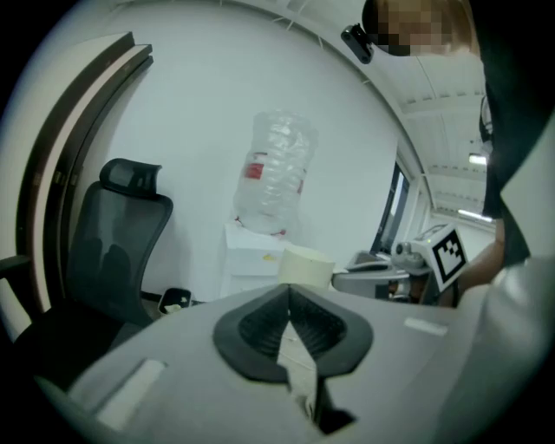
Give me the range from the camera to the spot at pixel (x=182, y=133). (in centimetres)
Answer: 54.5
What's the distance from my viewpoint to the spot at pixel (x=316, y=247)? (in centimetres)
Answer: 111.8
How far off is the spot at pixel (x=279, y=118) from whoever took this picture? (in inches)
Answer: 15.0
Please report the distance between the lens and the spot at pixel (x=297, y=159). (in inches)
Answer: 17.3
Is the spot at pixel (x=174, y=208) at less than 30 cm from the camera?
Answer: No
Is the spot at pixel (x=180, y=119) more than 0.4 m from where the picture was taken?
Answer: Yes
